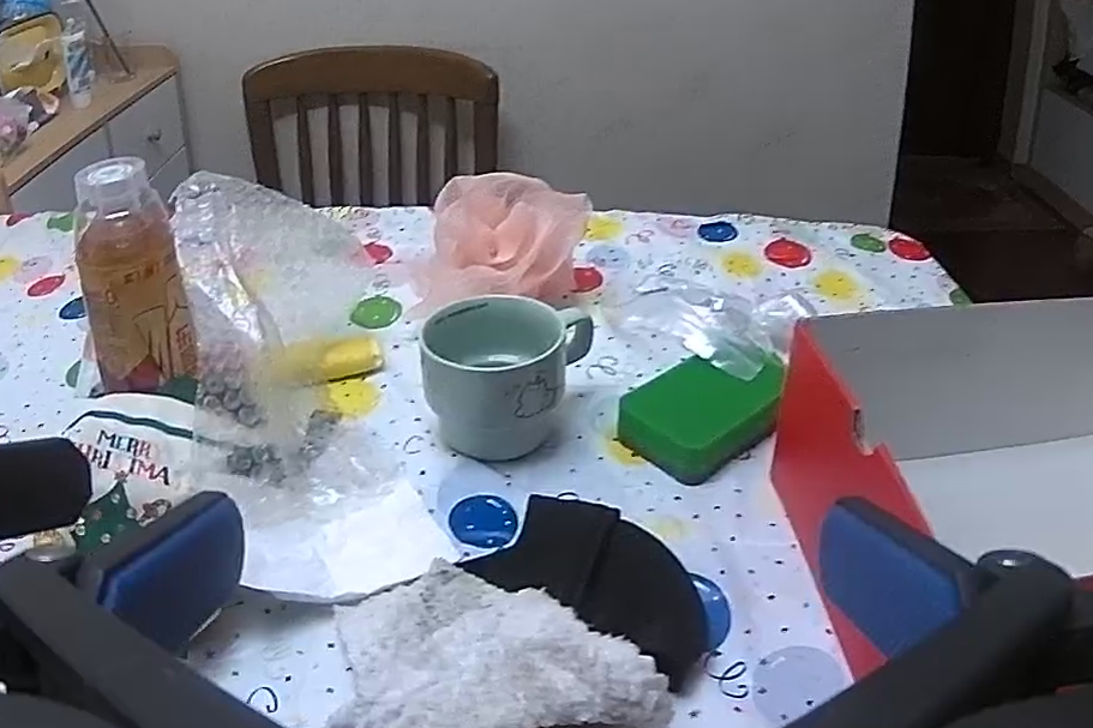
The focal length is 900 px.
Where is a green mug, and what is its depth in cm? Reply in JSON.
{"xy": [472, 372], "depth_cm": 49.0}
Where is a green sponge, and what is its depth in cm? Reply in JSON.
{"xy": [691, 420], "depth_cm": 51.9}
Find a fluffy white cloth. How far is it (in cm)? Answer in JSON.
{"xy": [458, 659], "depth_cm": 34.5}
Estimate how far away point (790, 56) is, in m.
1.448
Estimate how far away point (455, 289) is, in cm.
66.8
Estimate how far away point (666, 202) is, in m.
1.569
